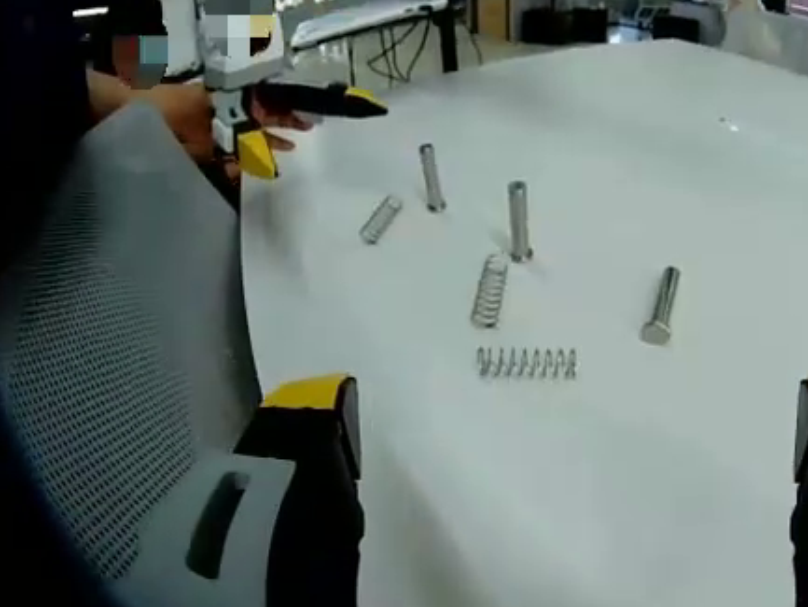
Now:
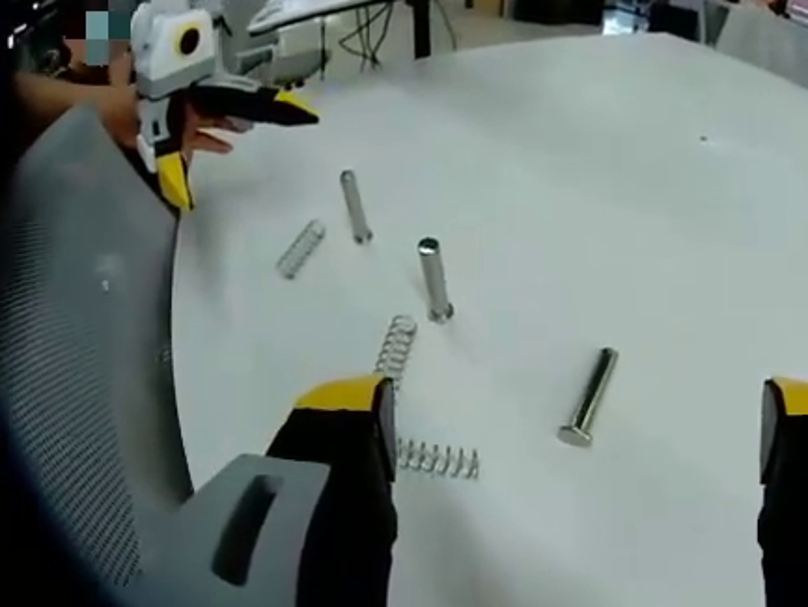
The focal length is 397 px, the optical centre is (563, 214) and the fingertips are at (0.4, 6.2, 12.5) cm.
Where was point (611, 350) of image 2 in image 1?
[674, 268]
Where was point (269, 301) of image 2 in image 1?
[353, 265]
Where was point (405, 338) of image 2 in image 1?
[498, 277]
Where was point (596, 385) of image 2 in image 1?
[666, 294]
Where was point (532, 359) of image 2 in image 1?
[609, 281]
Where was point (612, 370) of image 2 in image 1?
[677, 283]
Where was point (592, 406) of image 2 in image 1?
[666, 308]
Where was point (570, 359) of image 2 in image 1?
[639, 282]
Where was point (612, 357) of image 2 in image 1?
[676, 274]
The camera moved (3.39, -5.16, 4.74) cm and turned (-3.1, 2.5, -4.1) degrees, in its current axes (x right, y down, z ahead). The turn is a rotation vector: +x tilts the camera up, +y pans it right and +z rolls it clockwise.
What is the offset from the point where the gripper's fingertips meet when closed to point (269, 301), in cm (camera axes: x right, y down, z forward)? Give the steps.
Same point in image 1: (353, 265)
Lens distortion: too large to triangulate
Depth by eye ≈ 21.7 cm
Right of the camera ≈ -20.7 cm
Down from the camera ≈ 6.1 cm
Offset = (right, down, depth) − fingertips = (-20.7, 6.1, 21.7) − (0.4, 6.2, 12.5) = (-21.1, -0.1, 9.2) cm
Between the fingers? no
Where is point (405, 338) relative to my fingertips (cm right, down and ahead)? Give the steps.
Same point in image 1: (498, 277)
Lens distortion: too large to triangulate
Depth by eye ≈ 21.6 cm
Right of the camera ≈ -9.5 cm
Down from the camera ≈ 7.5 cm
Offset = (right, down, depth) − fingertips = (-9.5, 7.5, 21.6) − (0.4, 6.2, 12.5) = (-9.9, 1.3, 9.1) cm
Between the fingers? no
